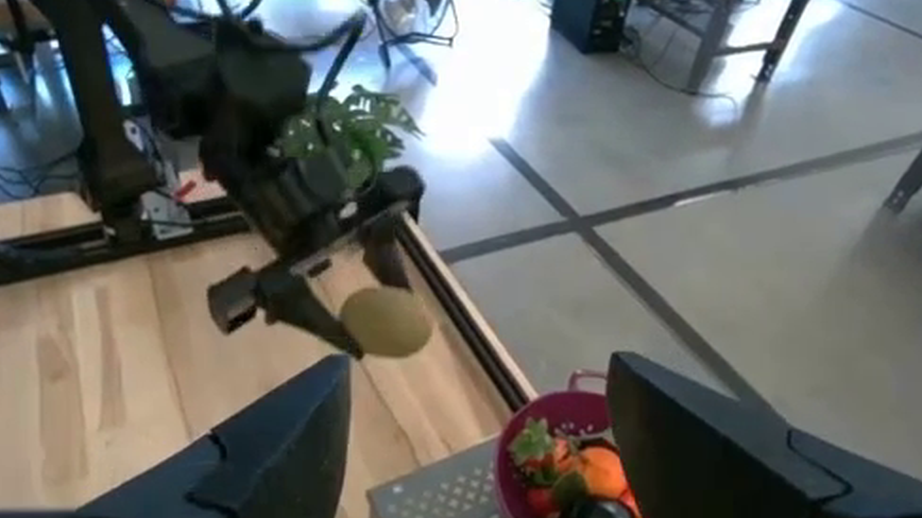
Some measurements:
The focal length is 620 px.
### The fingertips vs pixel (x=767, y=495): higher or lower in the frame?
Higher

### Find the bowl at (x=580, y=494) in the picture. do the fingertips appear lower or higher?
Higher

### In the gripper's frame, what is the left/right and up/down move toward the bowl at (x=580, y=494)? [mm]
Right 94mm, down 244mm

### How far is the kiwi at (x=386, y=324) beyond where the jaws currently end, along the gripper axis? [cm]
29.8cm

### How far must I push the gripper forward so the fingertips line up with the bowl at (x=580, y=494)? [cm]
26.7cm

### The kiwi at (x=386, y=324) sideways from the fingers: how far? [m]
Left 0.045m

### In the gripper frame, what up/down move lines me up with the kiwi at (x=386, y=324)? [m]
Down 0.124m

